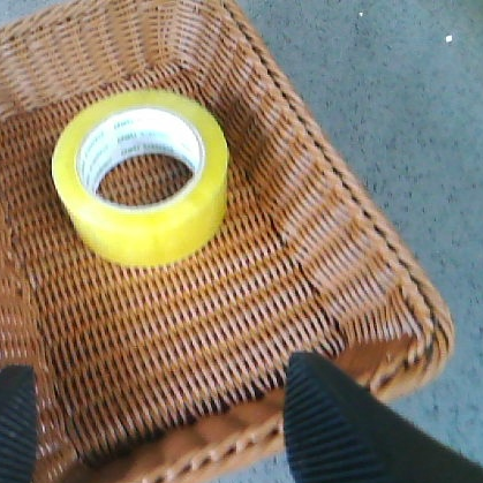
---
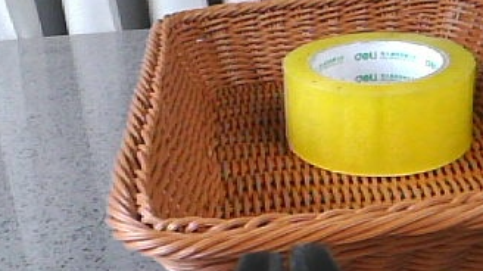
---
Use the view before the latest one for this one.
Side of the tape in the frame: left.
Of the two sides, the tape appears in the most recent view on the right.
